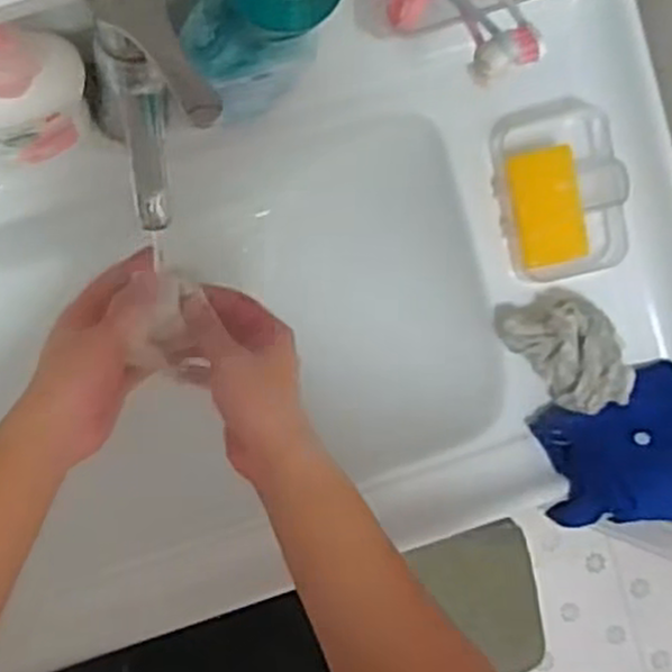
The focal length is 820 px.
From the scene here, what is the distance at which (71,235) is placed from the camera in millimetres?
761

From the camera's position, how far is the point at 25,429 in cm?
47.8

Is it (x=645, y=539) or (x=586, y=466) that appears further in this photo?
(x=645, y=539)

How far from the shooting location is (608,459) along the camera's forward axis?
707 mm

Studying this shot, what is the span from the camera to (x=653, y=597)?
1613 millimetres

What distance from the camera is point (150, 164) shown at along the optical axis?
535mm

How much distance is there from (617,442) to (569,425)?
0.037 meters

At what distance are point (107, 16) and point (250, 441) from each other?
27.0 cm

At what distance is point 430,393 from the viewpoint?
77.2cm

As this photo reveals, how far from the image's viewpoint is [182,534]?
0.642 m

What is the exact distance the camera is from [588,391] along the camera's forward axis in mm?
696

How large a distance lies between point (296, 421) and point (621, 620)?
1313 millimetres

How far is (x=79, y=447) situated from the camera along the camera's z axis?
51.5cm

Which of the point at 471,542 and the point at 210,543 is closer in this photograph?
the point at 210,543

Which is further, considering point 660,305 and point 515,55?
point 660,305

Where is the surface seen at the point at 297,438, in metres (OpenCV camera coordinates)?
(-0.025, 0.063, 0.504)

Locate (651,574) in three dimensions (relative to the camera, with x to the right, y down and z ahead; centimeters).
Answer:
(55.8, 44.1, 161.2)

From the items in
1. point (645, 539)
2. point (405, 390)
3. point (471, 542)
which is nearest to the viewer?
point (405, 390)

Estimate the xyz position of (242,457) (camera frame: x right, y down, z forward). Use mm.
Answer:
(-62, 80, 532)

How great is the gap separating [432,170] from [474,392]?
0.633ft

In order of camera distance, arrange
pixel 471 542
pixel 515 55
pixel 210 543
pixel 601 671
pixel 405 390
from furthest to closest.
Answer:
pixel 601 671 → pixel 471 542 → pixel 405 390 → pixel 210 543 → pixel 515 55

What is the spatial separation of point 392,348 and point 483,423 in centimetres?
10.5

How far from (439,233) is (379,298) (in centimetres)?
8.1
